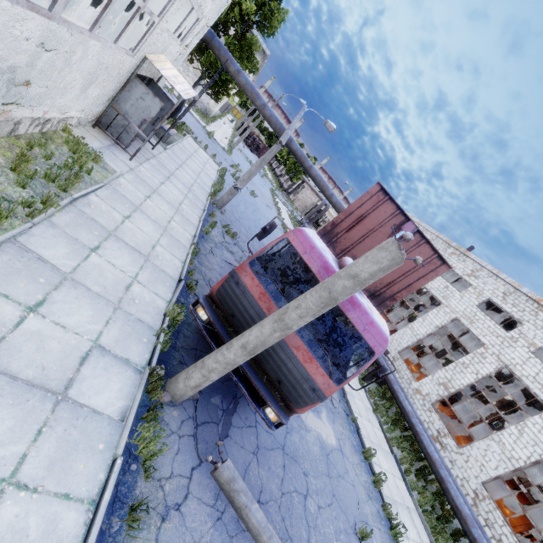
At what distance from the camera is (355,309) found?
16.3ft

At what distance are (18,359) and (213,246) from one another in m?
7.80

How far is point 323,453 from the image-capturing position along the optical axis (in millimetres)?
7883

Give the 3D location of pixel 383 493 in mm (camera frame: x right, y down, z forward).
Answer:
(3644, 7246, 8867)

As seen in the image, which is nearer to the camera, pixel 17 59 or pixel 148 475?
pixel 148 475

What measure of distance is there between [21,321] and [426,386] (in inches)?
870

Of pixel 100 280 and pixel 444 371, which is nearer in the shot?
pixel 100 280

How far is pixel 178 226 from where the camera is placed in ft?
31.8

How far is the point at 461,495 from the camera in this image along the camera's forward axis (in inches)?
478

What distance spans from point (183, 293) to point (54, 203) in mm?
3410

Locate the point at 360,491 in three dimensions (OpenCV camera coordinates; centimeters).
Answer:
(265, 659, 812)

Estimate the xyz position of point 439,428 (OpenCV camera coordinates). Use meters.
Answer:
(10.54, 9.79, 16.98)

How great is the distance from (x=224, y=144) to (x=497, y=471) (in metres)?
36.3

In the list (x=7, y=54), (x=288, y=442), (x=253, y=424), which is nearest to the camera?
(x=7, y=54)

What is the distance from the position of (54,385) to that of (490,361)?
22195 mm

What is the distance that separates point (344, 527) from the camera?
6.60m

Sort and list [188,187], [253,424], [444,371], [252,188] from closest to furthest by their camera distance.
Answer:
[253,424] → [188,187] → [444,371] → [252,188]

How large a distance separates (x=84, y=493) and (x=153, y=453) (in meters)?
0.86

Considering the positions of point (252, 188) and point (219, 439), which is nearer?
point (219, 439)

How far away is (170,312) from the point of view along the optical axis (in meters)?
6.18

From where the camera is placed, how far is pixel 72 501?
125 inches

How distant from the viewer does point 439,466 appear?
12438 millimetres

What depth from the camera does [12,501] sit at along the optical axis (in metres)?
2.82
